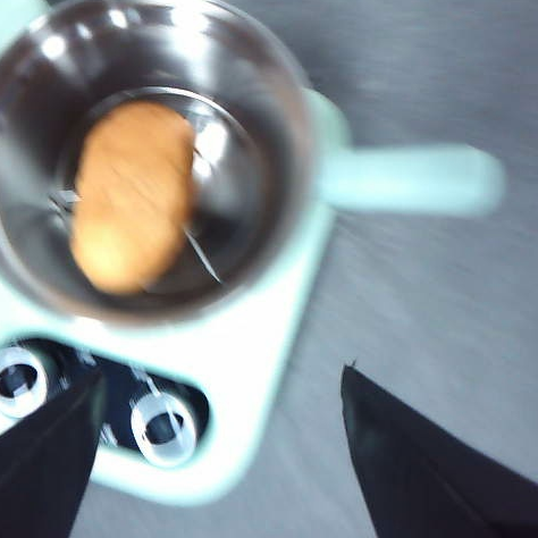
alignment offset from the gripper's centerline to the steel pot located at (7, 140) ... Left 0.093m, then up 0.042m
remaining stroke from fingertips to the steel pot located at (7, 140) ... 0.124m
